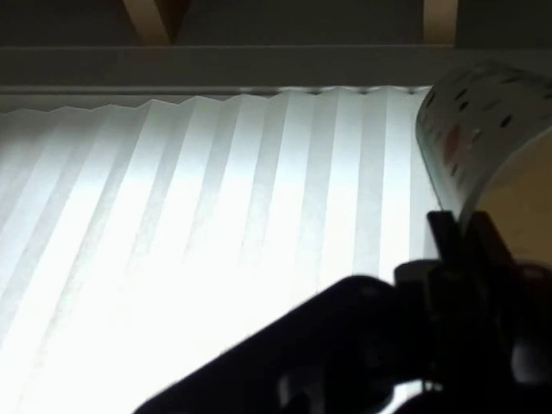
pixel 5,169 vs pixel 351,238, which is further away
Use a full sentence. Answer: Out of pixel 5,169 and pixel 351,238, the one further from the camera is pixel 5,169.
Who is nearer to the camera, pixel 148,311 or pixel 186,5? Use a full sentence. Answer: Between pixel 148,311 and pixel 186,5, the one closer to the camera is pixel 148,311.
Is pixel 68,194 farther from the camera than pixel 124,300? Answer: Yes.
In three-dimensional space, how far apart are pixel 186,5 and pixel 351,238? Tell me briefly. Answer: Straight-line distance, pixel 186,5 to pixel 351,238: 401 millimeters.
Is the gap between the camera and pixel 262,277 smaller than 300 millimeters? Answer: No.
